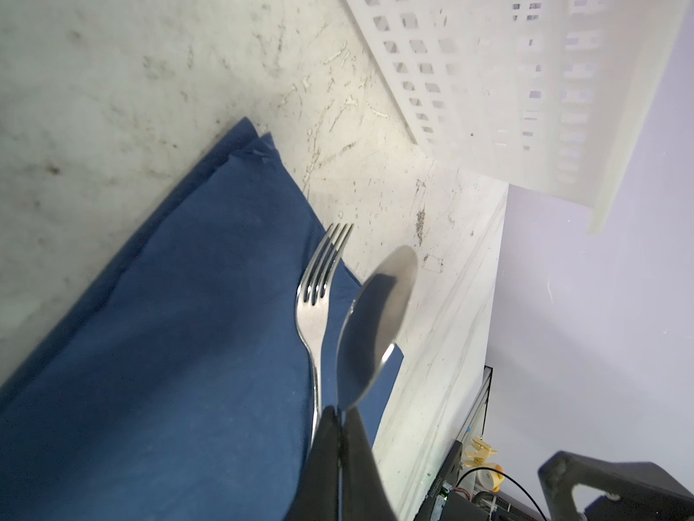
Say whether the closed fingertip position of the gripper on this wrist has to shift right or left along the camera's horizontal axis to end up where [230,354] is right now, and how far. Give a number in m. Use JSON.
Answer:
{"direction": "left", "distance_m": 0.042}

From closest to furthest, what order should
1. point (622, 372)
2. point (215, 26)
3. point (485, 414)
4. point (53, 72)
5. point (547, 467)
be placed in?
point (53, 72)
point (215, 26)
point (547, 467)
point (622, 372)
point (485, 414)

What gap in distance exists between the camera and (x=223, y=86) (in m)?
0.095

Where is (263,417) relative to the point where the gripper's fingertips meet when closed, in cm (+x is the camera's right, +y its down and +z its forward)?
(-3.4, 1.4, 3.3)

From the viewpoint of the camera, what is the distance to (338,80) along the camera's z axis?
0.449 ft

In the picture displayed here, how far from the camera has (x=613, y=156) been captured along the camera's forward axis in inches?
4.19

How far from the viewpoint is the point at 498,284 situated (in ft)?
1.921

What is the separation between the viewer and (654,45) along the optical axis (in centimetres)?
7.1

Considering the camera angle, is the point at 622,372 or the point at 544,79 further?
the point at 622,372

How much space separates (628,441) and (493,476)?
0.280 m

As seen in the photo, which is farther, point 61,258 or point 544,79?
point 544,79

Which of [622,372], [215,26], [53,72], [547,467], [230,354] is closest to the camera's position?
[53,72]

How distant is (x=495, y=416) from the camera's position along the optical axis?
2.203 feet

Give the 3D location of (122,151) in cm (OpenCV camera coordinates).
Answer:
(-6.0, -2.7, 7.7)

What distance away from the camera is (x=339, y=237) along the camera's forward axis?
0.504ft

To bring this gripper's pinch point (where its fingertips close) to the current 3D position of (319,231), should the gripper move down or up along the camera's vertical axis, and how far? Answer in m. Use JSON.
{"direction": "up", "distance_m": 0.063}

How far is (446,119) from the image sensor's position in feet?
0.500

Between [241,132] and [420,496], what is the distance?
0.419 meters

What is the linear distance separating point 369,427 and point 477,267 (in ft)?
0.906

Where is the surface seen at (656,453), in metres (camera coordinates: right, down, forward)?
(0.547, 0.317, 0.530)

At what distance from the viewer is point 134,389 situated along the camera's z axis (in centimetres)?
8.6

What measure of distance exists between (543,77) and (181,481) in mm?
181

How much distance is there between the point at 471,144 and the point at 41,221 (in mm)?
174

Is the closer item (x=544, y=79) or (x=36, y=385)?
(x=36, y=385)

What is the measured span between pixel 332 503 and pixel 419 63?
0.150m

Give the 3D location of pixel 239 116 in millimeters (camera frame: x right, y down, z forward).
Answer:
(-38, -47, 101)

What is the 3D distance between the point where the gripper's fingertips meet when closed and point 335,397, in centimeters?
8.0
